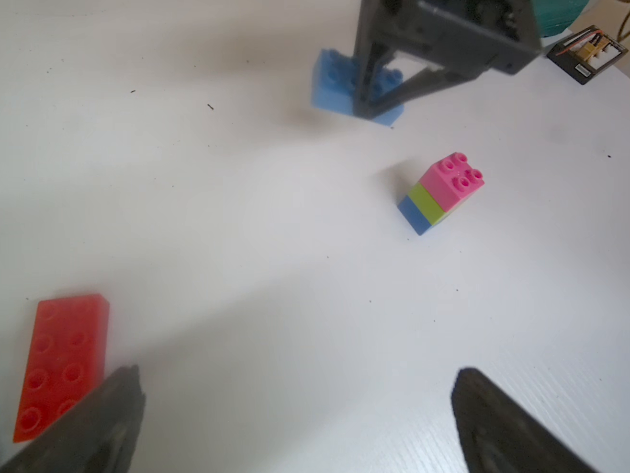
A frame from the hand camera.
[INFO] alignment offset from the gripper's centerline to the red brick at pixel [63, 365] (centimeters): 12.4 left / 6.1 down
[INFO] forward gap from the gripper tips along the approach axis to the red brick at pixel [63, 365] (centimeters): 5.2
